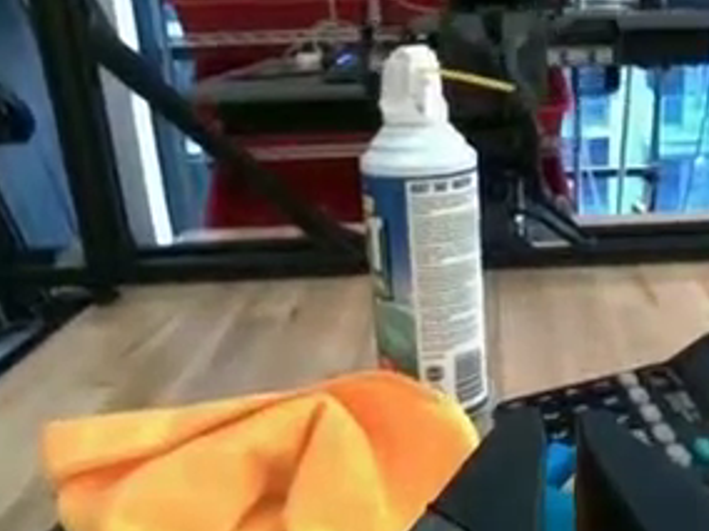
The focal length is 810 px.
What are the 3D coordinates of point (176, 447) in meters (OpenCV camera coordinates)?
(-0.078, 0.082, 0.377)

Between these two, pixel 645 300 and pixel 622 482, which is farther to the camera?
pixel 645 300

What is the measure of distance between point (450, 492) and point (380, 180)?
1.254 feet

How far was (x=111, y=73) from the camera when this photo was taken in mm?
770

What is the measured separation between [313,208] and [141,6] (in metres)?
2.202

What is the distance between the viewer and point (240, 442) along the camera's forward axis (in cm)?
36.8

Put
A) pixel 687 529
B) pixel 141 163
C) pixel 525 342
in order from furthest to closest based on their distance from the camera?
pixel 141 163
pixel 525 342
pixel 687 529

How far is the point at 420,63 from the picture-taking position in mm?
444

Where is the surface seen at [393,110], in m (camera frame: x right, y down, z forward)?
(0.023, -0.084, 0.452)

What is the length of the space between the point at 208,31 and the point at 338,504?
7.651ft

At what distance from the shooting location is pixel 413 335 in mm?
471

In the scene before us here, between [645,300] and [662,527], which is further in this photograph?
[645,300]

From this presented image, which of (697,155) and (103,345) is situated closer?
(103,345)

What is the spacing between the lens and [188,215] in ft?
10.851

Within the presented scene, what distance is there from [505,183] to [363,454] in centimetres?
43.5

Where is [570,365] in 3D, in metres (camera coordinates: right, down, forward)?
(0.151, 0.070, 0.548)

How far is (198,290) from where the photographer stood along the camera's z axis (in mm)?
772

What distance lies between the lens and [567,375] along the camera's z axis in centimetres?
53.2

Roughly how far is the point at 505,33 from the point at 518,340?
0.219 metres

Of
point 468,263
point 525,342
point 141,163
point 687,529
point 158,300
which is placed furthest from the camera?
point 141,163

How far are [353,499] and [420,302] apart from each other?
147mm

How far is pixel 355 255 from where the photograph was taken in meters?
0.776

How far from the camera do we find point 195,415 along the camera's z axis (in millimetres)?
384
